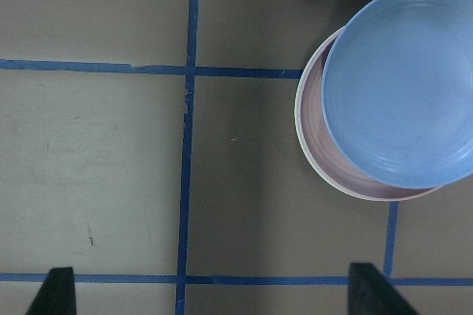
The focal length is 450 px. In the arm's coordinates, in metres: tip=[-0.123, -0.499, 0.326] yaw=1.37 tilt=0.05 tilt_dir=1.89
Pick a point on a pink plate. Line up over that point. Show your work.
Pink plate: at (326, 161)
Going straight down, the gripper lands at: (173, 141)
Gap right in the picture ≈ 0.166 m
Gap up in the picture ≈ -0.027 m
Picture right, in the arm's axes = (cos(yaw), sin(yaw)) = (cos(1.37), sin(1.37)) = (0.199, 0.980)
Picture up, in the arm's axes = (-sin(yaw), cos(yaw)) = (-0.980, 0.199)
Move = gap right × picture right + gap up × picture up = 0.166 × (0.199, 0.980) + (-0.027) × (-0.980, 0.199) = (0.059, 0.157) m
Target = tip + move = (-0.123, -0.499) + (0.059, 0.157) = (-0.064, -0.342) m
Length of the move = √(0.059² + 0.157²) = 0.168 m
Already lined up (within 0.02 m)? 0.168 ≥ 0.02, so no
